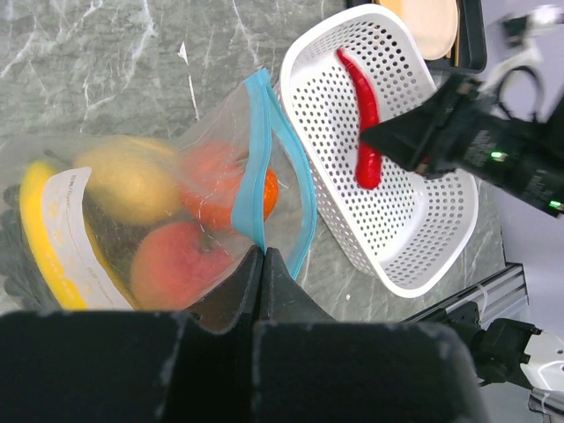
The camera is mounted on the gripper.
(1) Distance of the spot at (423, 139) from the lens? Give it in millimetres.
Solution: Looks like 334 millimetres.
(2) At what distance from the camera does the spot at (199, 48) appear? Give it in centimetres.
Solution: It's 40 centimetres away.
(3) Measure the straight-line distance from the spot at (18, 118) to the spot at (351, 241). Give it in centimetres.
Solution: Approximately 37 centimetres.
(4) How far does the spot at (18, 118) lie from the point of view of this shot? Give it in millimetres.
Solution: I'd say 314 millimetres.
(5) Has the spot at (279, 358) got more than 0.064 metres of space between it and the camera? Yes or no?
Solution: no
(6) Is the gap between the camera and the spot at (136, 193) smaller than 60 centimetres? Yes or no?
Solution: yes
